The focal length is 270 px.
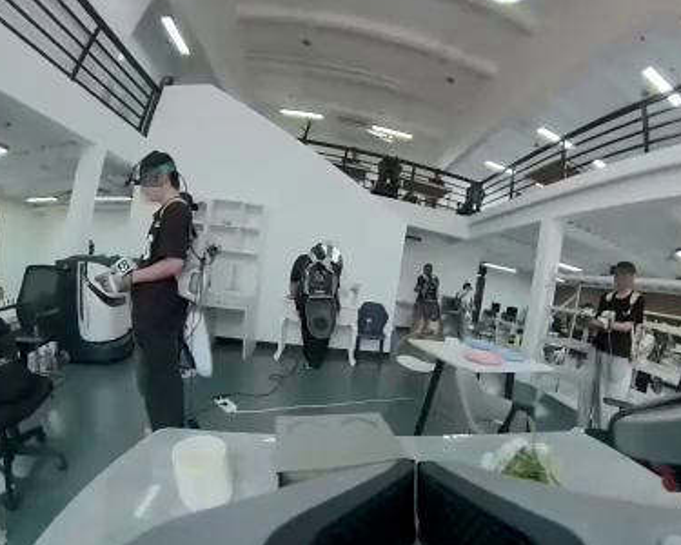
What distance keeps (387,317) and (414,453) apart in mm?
3325

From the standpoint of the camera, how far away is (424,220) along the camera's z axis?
5.533 metres

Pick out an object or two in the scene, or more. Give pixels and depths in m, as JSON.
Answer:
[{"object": "box", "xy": [338, 444], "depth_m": 0.467}]

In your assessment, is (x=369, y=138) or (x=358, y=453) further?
(x=369, y=138)

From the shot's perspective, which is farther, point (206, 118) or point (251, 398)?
point (206, 118)

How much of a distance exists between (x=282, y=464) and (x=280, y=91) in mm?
8695

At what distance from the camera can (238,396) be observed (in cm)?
226.3

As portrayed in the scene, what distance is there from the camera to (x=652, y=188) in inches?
61.96

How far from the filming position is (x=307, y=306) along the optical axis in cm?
305.5

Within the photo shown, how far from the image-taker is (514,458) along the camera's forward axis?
373mm

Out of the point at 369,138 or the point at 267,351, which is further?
the point at 369,138

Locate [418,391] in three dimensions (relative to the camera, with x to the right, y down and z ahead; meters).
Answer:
(0.814, 1.291, 2.693)

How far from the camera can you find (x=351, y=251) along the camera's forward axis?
393.4 centimetres

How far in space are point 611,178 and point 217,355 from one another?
5.030m

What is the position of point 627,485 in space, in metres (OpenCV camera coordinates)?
(0.623, 0.467, 0.272)

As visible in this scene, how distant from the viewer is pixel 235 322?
150.63 inches

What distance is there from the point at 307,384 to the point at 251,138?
3.246 metres

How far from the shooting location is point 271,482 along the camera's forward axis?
414 mm
